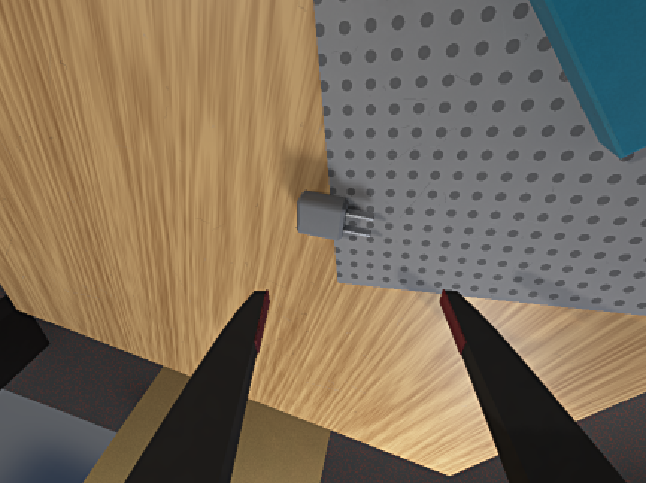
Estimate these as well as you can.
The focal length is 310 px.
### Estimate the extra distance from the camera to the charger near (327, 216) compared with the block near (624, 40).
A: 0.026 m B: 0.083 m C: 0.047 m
B

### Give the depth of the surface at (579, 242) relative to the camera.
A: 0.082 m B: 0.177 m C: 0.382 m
B

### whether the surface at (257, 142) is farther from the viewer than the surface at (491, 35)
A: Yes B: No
A

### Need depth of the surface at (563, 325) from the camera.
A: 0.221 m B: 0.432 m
A

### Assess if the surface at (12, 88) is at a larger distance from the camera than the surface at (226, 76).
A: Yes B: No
A

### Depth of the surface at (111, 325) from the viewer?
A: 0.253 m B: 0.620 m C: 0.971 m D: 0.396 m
D

